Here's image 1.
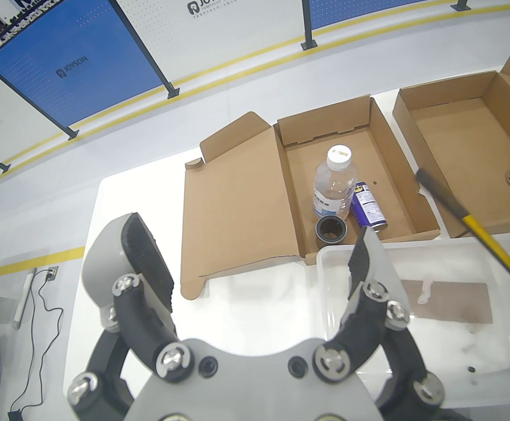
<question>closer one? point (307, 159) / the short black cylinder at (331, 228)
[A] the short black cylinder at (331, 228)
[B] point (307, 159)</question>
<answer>A</answer>
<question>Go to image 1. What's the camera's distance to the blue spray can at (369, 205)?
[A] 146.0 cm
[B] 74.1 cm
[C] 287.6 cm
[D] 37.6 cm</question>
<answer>D</answer>
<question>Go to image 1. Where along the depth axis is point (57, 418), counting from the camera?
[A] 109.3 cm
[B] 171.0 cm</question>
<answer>A</answer>
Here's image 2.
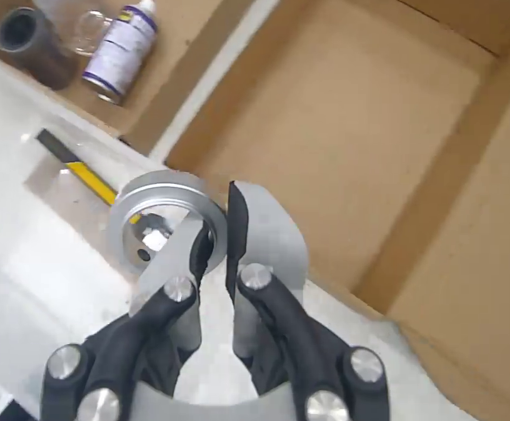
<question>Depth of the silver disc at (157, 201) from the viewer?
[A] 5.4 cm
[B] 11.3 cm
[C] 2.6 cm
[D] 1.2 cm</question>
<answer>B</answer>
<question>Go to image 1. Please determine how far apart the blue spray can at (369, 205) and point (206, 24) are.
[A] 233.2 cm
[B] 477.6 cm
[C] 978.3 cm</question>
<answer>A</answer>
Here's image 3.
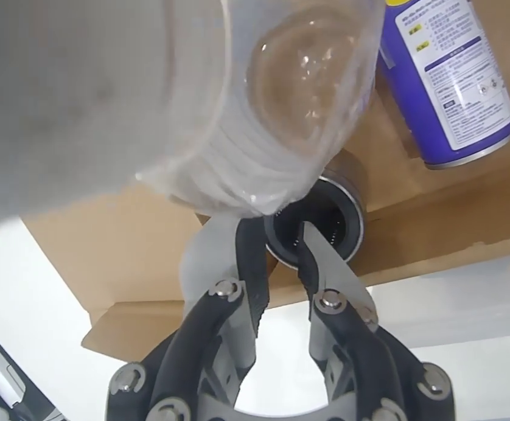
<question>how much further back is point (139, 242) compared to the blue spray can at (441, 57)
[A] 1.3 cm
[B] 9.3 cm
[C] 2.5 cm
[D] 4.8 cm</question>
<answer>B</answer>
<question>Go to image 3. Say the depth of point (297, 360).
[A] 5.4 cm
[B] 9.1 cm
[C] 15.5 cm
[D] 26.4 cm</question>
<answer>D</answer>
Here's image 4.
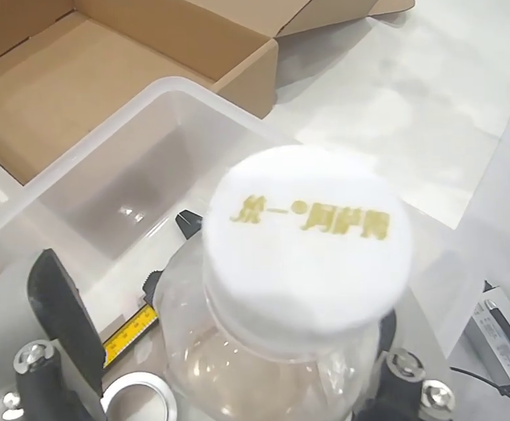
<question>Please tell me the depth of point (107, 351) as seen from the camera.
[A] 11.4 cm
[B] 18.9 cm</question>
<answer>B</answer>
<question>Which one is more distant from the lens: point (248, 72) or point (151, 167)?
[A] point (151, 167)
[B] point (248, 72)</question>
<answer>B</answer>
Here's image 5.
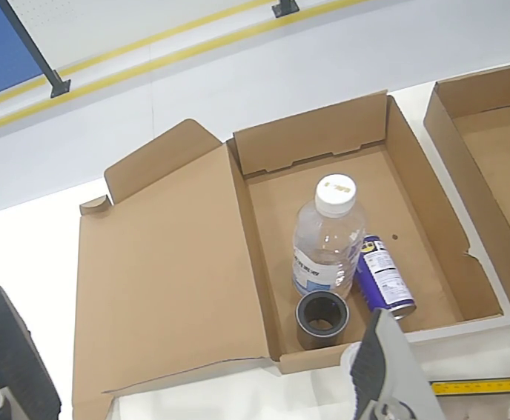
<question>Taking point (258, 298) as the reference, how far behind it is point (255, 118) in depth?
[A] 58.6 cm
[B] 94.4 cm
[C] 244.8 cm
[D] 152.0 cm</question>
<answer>D</answer>
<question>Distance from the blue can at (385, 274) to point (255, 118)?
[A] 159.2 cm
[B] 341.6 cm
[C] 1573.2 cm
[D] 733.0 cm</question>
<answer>A</answer>
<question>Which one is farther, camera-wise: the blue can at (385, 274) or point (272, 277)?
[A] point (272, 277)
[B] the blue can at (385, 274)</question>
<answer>A</answer>
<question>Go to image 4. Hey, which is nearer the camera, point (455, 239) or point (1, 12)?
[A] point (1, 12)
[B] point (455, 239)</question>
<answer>B</answer>
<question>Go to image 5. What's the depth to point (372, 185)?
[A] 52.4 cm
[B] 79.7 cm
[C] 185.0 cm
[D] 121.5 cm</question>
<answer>A</answer>
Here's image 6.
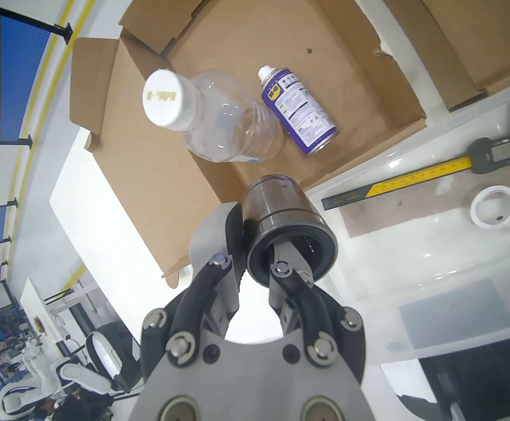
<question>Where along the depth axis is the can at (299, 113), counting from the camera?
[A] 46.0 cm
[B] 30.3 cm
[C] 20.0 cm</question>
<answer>C</answer>
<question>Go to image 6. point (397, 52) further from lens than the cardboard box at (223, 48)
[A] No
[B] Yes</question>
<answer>A</answer>
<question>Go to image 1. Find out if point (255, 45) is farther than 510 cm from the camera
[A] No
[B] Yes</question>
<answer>A</answer>
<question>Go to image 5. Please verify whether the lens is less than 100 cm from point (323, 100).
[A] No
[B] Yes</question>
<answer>A</answer>
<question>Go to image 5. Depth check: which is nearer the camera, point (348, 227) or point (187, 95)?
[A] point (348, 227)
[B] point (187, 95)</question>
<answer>A</answer>
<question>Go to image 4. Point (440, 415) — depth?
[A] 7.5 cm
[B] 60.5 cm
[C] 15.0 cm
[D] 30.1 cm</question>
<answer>A</answer>
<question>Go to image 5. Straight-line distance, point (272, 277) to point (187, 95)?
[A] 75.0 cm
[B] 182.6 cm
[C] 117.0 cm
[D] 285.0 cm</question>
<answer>B</answer>
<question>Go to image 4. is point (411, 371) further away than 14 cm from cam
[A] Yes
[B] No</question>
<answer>B</answer>
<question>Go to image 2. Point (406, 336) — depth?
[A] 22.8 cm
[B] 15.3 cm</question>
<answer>A</answer>
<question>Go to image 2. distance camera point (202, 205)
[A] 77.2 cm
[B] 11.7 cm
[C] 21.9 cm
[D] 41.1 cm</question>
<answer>B</answer>
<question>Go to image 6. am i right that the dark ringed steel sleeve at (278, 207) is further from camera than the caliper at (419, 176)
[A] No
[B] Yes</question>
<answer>A</answer>
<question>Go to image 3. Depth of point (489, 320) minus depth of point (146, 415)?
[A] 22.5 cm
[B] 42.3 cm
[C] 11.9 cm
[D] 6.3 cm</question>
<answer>C</answer>
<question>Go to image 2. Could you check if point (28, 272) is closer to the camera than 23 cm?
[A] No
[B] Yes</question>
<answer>A</answer>
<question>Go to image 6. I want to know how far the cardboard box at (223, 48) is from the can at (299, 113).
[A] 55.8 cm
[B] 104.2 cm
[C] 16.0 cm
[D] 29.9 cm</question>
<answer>C</answer>
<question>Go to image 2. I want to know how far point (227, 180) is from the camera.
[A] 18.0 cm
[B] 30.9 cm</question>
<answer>B</answer>
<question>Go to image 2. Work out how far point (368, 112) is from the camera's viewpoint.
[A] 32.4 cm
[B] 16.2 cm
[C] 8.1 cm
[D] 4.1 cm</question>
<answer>A</answer>
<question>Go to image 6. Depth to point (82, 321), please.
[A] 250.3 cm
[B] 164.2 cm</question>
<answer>A</answer>
